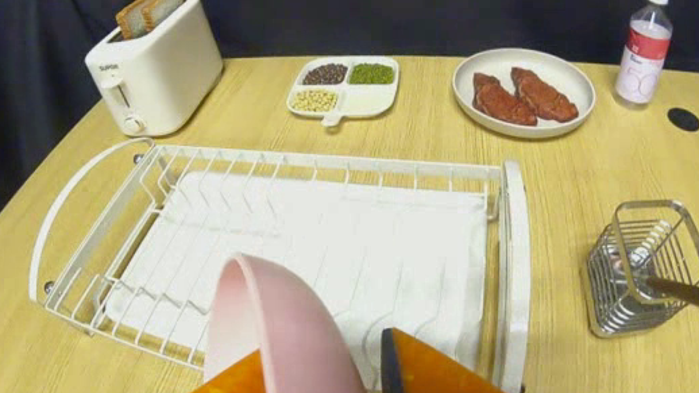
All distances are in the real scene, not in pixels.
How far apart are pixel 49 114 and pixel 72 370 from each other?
0.750m

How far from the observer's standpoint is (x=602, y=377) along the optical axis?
280mm

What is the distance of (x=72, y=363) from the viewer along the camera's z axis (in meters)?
0.332

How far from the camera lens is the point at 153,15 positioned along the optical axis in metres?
0.502

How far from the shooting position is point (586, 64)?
59.3 cm

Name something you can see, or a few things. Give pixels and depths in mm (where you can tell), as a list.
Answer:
- white toaster (155, 68): 499 mm
- white wire dish rack (166, 218)
- small bottle (644, 46): 425 mm
- small wire basket (642, 266)
- pink plate (289, 381): 98 mm

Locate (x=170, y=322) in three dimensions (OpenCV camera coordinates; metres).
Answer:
(-0.157, 0.131, 0.357)

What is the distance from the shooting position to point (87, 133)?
1.956 ft

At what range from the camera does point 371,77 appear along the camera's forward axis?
23.91 inches

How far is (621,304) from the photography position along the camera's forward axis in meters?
0.275

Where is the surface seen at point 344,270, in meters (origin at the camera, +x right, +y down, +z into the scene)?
(-0.004, 0.075, 0.383)

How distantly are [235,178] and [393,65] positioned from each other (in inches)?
12.32

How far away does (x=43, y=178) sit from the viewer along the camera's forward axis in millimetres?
533

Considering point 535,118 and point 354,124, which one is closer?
point 535,118

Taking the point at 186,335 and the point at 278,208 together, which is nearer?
the point at 186,335

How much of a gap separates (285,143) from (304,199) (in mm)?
123

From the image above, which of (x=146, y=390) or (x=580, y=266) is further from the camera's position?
(x=580, y=266)

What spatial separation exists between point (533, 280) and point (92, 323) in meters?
0.406
